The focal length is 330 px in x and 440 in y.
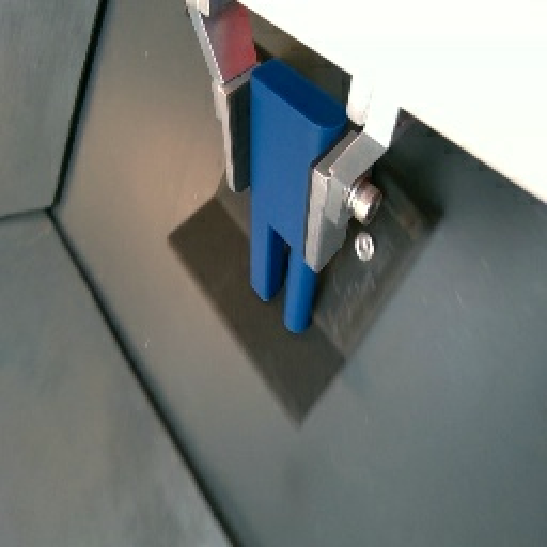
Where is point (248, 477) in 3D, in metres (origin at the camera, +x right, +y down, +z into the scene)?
(-0.014, 0.114, 0.247)

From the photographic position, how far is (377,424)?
19.2 centimetres

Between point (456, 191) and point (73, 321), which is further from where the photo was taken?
point (73, 321)

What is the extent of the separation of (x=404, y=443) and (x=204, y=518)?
159 mm

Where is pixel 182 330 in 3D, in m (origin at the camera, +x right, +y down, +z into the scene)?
(-0.068, 0.034, 0.269)

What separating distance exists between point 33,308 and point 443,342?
346mm

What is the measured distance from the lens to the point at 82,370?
294 mm

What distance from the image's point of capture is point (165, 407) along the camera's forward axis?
28.9 cm

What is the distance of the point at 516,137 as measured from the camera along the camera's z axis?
0.060 metres

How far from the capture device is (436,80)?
66mm

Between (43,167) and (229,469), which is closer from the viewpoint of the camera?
(229,469)

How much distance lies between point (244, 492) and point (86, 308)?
19.4 cm

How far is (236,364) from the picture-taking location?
0.242 meters

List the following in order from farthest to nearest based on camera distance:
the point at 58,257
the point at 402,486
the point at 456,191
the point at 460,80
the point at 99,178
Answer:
the point at 58,257, the point at 99,178, the point at 402,486, the point at 456,191, the point at 460,80

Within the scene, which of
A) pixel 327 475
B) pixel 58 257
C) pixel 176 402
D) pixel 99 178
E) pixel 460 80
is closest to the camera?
pixel 460 80

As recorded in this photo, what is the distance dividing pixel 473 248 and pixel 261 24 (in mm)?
156

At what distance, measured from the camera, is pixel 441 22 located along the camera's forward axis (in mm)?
63

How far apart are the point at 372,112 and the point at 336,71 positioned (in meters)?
0.108

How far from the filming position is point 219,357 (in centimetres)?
25.1

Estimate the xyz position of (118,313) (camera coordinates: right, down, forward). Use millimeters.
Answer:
(-139, 28, 311)

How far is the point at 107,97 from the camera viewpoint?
29.0 cm

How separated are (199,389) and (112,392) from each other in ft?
0.276

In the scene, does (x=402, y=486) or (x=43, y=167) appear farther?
(x=43, y=167)
